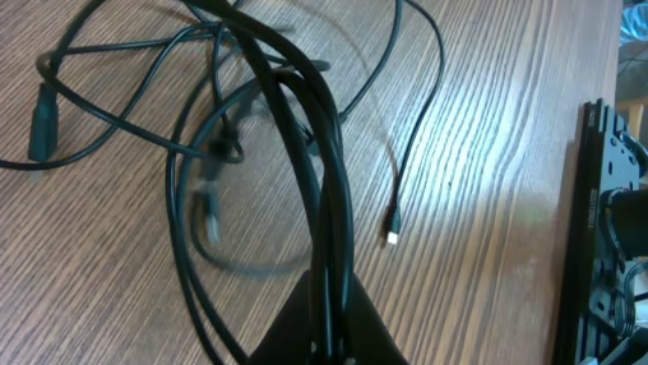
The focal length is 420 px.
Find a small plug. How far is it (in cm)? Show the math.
Location: (45, 112)
Edges: (41, 161), (48, 87)
Apparent span = √((48 - 41)² + (161 - 87)²) = 74 px
Actual span ≈ 3.8 cm
Depth = focal length · actual span / apparent span = 420 · 3.8 / 74 = 21.6 cm
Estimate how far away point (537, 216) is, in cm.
39.0
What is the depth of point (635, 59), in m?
2.10
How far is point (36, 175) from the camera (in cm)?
20.0
